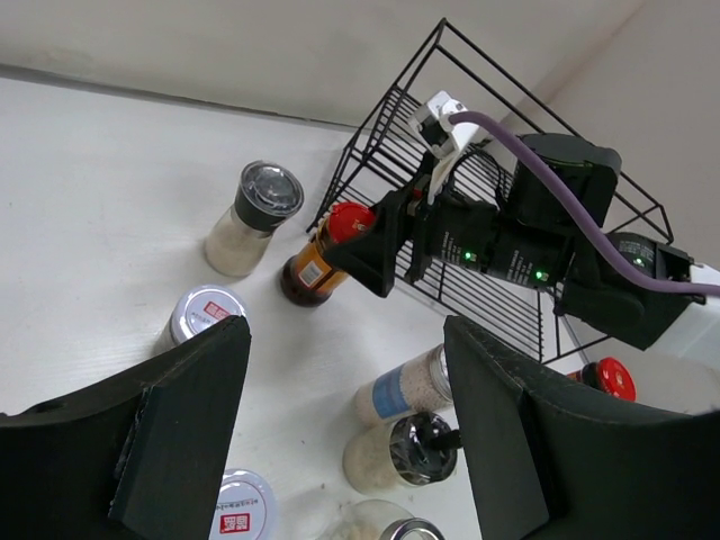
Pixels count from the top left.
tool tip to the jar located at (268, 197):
27.7 centimetres
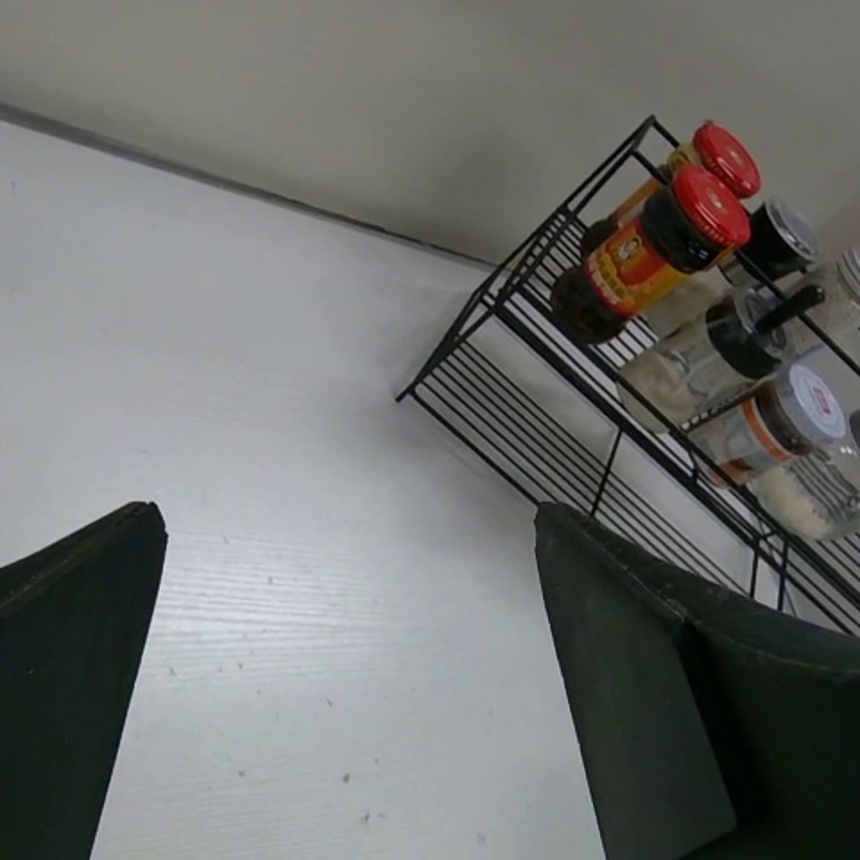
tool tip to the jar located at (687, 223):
39.7 centimetres
